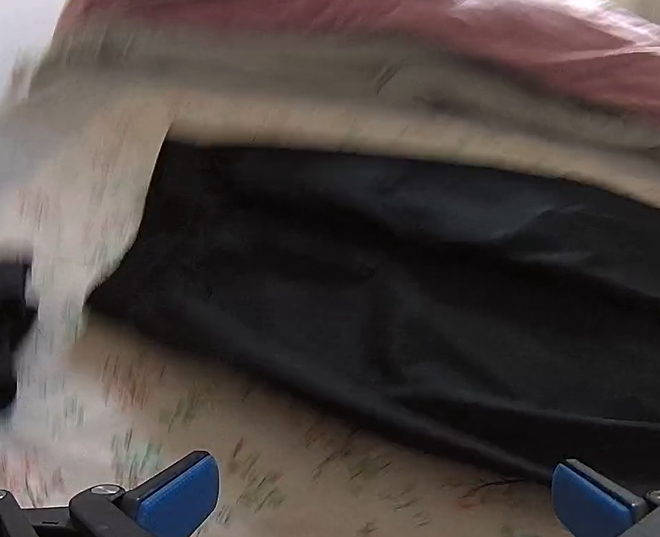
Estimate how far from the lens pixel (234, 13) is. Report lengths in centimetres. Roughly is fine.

78 centimetres

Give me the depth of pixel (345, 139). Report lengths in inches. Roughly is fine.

26 inches

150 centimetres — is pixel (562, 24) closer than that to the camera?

yes

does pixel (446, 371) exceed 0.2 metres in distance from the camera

yes

